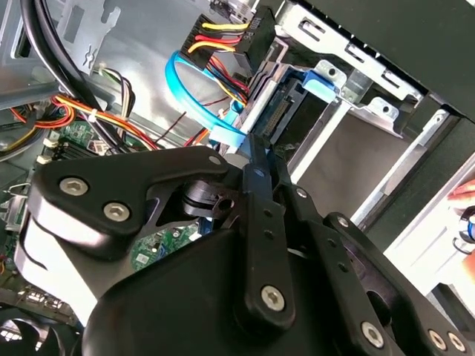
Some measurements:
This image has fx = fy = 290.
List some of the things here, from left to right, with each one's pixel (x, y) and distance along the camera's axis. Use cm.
- black cable: [33, 27], 16.1 cm
- black cooling fan: [40, 336], 30.8 cm
- orange and red wire: [70, 116], 25.8 cm
- black cable: [73, 73], 19.5 cm
- green circuit board: [80, 132], 29.5 cm
- black cable: [123, 81], 24.6 cm
- green circuit board: [146, 251], 35.1 cm
- orange and red wire: [146, 140], 23.0 cm
- black power connector: [201, 56], 15.4 cm

